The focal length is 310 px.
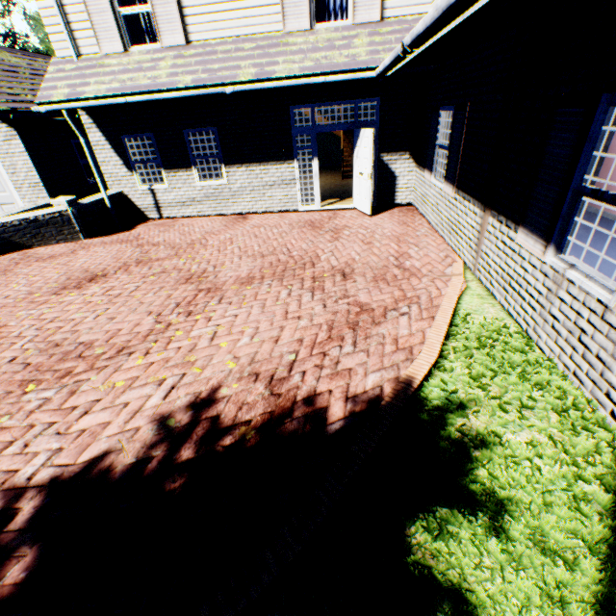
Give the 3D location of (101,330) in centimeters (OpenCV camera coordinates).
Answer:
(-300, 33, 448)

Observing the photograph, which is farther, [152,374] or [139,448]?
[152,374]

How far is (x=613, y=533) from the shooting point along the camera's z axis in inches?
79.1

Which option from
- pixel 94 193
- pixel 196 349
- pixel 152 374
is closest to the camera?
pixel 152 374

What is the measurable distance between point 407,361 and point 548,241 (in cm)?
208

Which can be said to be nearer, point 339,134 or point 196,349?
point 196,349

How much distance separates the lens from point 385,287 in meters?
5.29

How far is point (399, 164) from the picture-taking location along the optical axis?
9.32 meters

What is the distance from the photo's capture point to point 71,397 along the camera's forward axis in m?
3.34

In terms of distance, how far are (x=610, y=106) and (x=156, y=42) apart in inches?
419

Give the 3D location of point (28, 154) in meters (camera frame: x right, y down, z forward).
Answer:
(-9.08, -4.98, 10.00)

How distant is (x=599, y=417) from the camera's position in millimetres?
2844

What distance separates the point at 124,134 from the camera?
31.0ft

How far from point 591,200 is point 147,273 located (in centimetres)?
1074

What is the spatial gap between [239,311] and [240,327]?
0.49 meters

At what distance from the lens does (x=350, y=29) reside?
7676 millimetres

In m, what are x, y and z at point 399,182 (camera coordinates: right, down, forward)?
(2.86, -3.91, 9.59)

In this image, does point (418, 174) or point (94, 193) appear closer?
point (418, 174)

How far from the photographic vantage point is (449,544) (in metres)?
2.09

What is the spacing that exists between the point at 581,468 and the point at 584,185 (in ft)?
8.45

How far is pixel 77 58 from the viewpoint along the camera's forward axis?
8445mm

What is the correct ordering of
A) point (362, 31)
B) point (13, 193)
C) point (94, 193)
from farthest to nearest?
point (94, 193)
point (13, 193)
point (362, 31)

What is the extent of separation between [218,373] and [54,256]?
6.74 m
